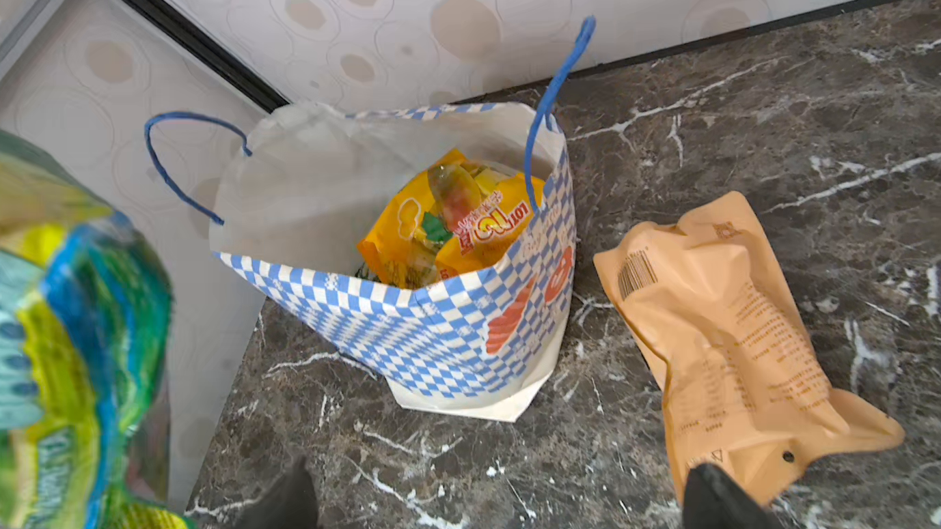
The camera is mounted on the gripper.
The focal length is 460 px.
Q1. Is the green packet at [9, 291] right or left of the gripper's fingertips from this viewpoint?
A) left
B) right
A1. A) left

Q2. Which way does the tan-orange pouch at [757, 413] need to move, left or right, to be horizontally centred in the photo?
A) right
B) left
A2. B) left

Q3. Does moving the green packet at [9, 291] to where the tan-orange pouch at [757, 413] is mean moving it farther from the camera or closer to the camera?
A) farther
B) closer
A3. A) farther

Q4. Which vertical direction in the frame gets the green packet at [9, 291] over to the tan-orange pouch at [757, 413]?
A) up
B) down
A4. B) down

